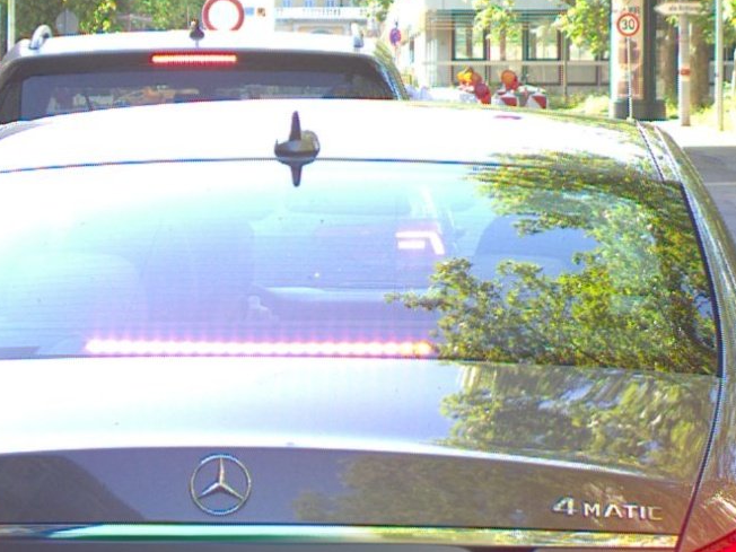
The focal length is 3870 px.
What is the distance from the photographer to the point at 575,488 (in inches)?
201

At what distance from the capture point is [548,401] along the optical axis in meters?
5.08

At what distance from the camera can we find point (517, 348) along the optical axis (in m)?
5.55

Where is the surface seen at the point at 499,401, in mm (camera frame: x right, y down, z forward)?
(178, 168, 5229)

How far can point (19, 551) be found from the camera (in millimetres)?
5027

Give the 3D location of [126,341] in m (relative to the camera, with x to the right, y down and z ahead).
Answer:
(-0.36, 0.10, 5.79)

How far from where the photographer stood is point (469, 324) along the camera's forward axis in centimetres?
577

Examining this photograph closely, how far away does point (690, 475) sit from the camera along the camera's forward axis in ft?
16.7

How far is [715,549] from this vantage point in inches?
198

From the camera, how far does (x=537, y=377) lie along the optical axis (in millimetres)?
5375

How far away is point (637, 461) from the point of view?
512cm

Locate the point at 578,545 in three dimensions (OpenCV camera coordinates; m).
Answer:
(0.27, 0.35, 5.03)
